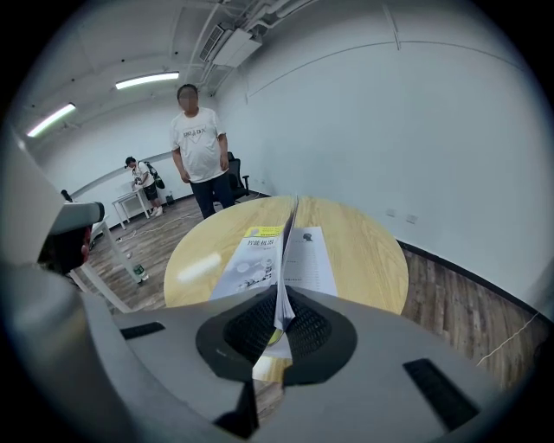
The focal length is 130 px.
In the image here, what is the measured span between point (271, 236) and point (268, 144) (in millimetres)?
2267

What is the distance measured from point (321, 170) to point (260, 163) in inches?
53.50

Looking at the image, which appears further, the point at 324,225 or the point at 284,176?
the point at 284,176

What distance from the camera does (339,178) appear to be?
1464mm

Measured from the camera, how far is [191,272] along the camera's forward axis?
0.745 ft

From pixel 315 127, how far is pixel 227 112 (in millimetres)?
2621

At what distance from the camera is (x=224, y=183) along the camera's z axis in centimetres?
135.6

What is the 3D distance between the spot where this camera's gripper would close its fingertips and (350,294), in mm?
137

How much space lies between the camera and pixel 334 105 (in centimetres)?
110.1

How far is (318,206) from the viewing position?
47.3cm

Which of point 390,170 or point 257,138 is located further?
point 257,138

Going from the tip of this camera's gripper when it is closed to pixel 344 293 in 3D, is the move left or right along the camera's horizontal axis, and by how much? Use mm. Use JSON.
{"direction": "right", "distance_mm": 104}

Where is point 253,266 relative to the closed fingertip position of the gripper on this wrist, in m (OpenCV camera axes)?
(-0.039, 0.024, 0.118)

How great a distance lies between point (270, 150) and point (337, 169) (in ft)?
4.101

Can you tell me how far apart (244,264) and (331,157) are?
162.9 centimetres

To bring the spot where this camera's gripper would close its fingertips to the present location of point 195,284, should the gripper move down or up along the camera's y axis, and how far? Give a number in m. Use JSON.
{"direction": "down", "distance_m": 0.058}

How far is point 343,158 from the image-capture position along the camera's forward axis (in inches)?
52.27

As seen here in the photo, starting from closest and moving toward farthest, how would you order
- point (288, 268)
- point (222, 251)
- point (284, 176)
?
point (288, 268) < point (222, 251) < point (284, 176)

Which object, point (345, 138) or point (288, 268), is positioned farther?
point (345, 138)

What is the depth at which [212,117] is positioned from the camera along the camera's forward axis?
1002 mm

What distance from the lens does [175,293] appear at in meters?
0.182

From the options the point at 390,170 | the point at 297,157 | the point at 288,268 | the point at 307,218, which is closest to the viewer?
the point at 288,268

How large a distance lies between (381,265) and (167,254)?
78.47 inches

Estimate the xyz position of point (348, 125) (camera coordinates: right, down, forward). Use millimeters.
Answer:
(734, -1048, 1111)

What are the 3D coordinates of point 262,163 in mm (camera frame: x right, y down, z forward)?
(-320, -1165, 2393)

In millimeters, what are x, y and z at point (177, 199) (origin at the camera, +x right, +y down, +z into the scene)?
(-3041, -714, 3304)

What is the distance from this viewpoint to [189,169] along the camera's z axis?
109.3 cm
